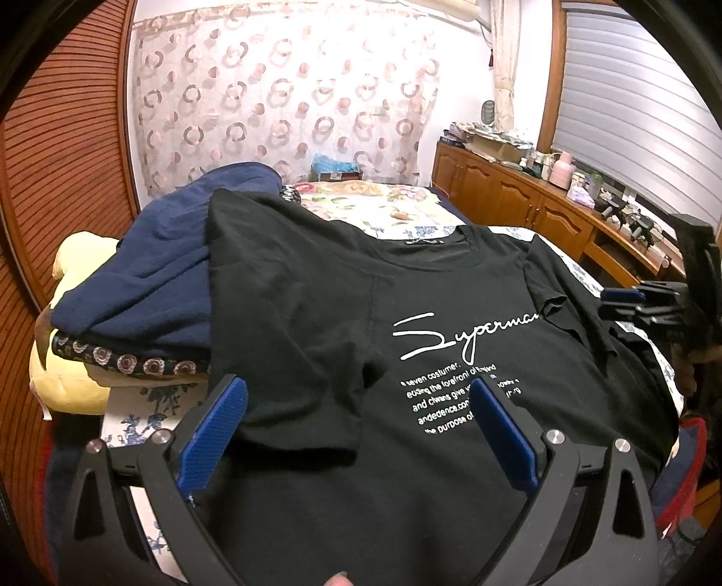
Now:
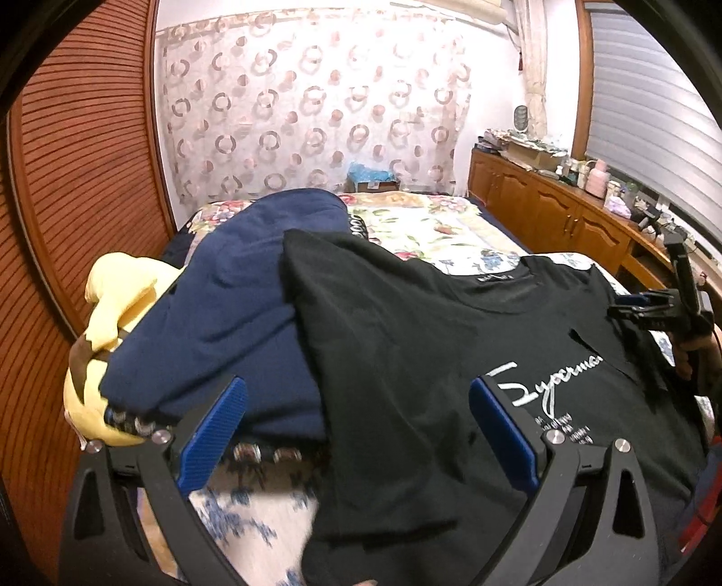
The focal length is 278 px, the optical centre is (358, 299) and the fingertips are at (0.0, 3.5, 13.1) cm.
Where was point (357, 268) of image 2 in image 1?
[270, 219]
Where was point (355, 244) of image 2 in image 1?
[273, 200]
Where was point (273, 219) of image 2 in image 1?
[212, 188]
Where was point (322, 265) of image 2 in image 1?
[237, 214]
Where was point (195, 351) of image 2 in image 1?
[126, 282]
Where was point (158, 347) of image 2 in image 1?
[99, 283]
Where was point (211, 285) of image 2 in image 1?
[150, 238]
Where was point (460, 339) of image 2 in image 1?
[373, 289]
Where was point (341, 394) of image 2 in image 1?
[230, 309]
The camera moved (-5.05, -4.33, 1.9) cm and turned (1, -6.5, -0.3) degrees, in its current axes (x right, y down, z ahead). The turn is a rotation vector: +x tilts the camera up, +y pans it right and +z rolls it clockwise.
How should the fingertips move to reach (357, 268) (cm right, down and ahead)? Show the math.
In image 1: (270, 219)
Lens distortion: too large to triangulate
Depth by eye ≈ 23.4 cm
Right of the camera = (x - centre x) * depth / focal length = (357 - 358) * 23.4 / 278 = -0.1 cm
Down from the camera = (y - centre y) * depth / focal length = (268 - 299) * 23.4 / 278 = -2.6 cm
From the fingertips = (right, down, depth) - fingertips = (-0.1, -2.6, 23.4) - (0.0, 3.5, 13.1) = (-0.1, -6.1, 10.3) cm
Between the fingers? no
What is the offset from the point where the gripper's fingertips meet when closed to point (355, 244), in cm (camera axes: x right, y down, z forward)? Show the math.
In image 1: (273, 200)
Lens distortion: too large to triangulate
Depth by eye ≈ 24.9 cm
Right of the camera = (x - centre x) * depth / focal length = (355 - 358) * 24.9 / 278 = -0.3 cm
Down from the camera = (y - centre y) * depth / focal length = (244 - 299) * 24.9 / 278 = -4.9 cm
From the fingertips = (right, down, depth) - fingertips = (-0.3, -4.9, 24.9) - (0.0, 3.5, 13.1) = (-0.3, -8.4, 11.8) cm
Between the fingers? no
